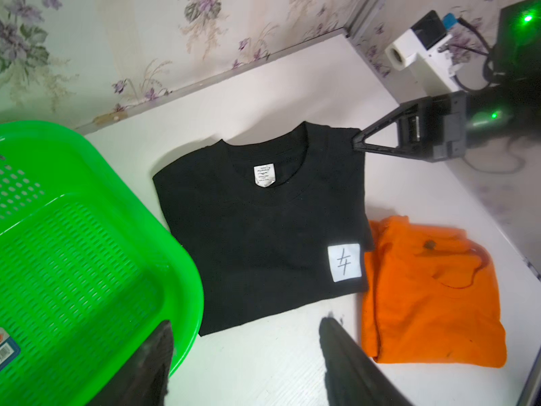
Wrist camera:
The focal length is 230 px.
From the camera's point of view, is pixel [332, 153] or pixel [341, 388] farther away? pixel [332, 153]
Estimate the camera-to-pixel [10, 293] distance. approximately 8.9 inches
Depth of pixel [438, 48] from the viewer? approximately 10.4 inches
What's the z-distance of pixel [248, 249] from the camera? approximately 12.5 inches
